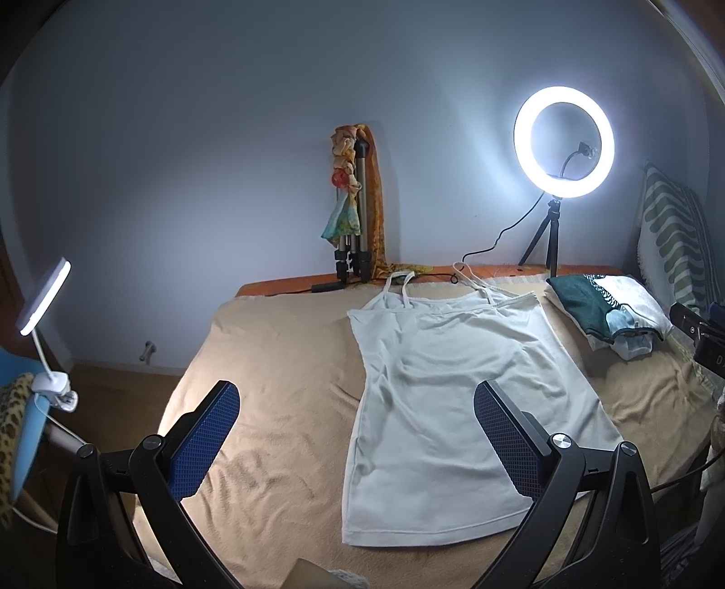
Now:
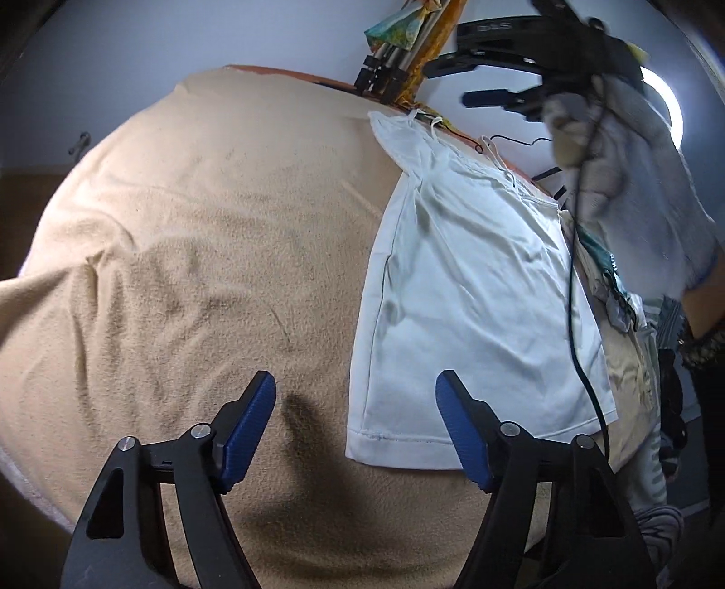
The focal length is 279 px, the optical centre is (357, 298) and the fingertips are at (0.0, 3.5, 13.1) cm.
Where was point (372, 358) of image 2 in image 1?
[349, 495]
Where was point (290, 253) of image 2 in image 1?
[307, 448]
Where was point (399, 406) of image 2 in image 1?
[365, 517]
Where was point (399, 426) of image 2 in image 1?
[366, 526]
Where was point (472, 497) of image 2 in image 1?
[435, 564]
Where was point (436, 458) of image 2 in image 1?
[391, 541]
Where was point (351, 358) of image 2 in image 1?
[341, 497]
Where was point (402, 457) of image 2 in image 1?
[369, 541]
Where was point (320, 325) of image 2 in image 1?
[326, 483]
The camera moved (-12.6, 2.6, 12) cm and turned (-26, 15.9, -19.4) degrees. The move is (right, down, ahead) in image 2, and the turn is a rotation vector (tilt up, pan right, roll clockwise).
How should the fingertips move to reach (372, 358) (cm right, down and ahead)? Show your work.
Match in image 1: (349, 495)
Lens distortion: too large to triangulate
Estimated depth ≈ 14.3 cm
Right of the camera = (x - centre x) * depth / focal length = (372 - 357) * 14.3 / 279 = 0.8 cm
Down from the camera = (y - centre y) * depth / focal length = (358 - 298) * 14.3 / 279 = 3.1 cm
From the fingertips = (right, down, depth) - fingertips = (0.8, 3.1, 14.3) - (0.0, 3.5, 13.1) = (0.8, -0.4, 1.2) cm
Would closing now pinch that exact spot? maybe
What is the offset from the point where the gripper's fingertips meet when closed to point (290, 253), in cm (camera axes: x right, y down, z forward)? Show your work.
Match in image 1: (307, 448)
Lens distortion: too large to triangulate
Estimated depth ≈ 16.6 cm
Right of the camera = (x - centre x) * depth / focal length = (290 - 357) * 16.6 / 279 = -4.0 cm
Down from the camera = (y - centre y) * depth / focal length = (253 - 298) * 16.6 / 279 = -2.7 cm
From the fingertips = (right, down, depth) - fingertips = (-4.0, -2.7, 16.6) - (0.0, 3.5, 13.1) = (-4.0, -6.2, 3.5) cm
Would closing now pinch that exact spot? no
